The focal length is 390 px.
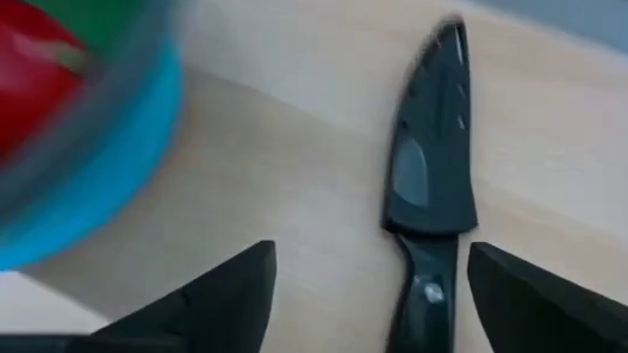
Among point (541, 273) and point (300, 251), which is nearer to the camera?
point (541, 273)

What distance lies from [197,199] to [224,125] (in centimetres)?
6.6

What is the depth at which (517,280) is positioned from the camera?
78 millimetres

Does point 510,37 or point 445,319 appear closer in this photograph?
point 445,319

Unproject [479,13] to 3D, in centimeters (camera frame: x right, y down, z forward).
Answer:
(15.7, -15.3, 36.2)

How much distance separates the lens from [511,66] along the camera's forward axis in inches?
13.40

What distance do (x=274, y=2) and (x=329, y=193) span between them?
0.196 m

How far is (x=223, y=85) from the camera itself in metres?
0.345

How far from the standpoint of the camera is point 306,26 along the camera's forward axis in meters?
0.364

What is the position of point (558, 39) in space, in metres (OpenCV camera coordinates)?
(0.226, -0.126, 0.349)

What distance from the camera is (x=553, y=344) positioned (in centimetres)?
6.7

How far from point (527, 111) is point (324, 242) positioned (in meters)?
0.207

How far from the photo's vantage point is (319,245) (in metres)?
0.291

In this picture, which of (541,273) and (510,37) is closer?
(541,273)

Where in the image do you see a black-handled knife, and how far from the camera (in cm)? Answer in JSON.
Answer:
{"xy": [429, 178], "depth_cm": 28.6}

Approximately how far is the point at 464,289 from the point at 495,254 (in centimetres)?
20.3

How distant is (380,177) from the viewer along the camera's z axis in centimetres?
30.8

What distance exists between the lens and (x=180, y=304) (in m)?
0.069
